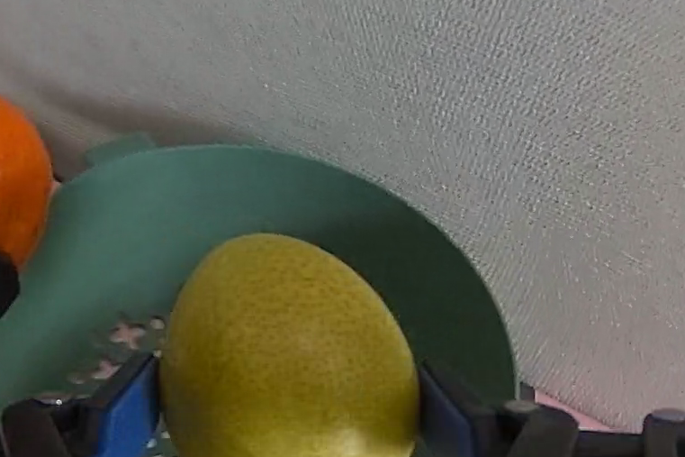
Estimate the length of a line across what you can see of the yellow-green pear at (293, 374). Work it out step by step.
Real span ≈ 5.0 cm
Edges: (160, 393), (413, 358)
Apparent span = √((413 − 160)² + (393 − 358)²) = 255 px
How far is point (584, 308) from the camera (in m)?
0.307
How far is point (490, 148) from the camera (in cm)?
29.5
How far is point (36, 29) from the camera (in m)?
0.363
